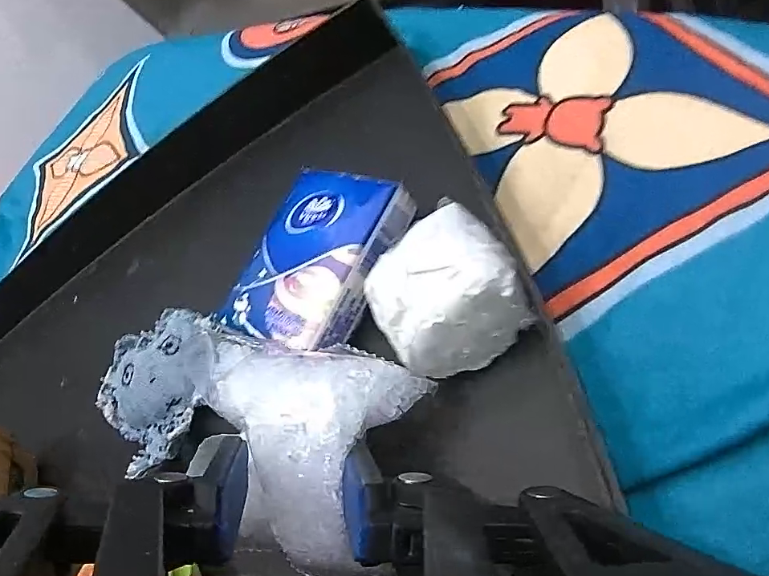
Which direction, left or right, is a sideways-moving arm going if it passes over the grey felt animal before the blue tissue pack?
Answer: right
Suppose one were moved onto the camera's line of sight to the other, both keeping their distances. Which of the grey felt animal or the white roll would do the blocking?
Answer: the white roll
If the camera faces along -z, as in OpenGL, which would have the smaller z coordinate, the grey felt animal or the white roll?
Answer: the grey felt animal
Where should a robot be, right or left of the grey felt animal, to push it away from the side edge of the picture it's nearest?
Answer: left
If the photo were read like a map with north at the top, which of the blue tissue pack or the grey felt animal would be further south?
Answer: the grey felt animal
If a visual-servo error is the blue tissue pack's pixel position minus the white roll's, does the x part of that error point left or right?
Answer: left
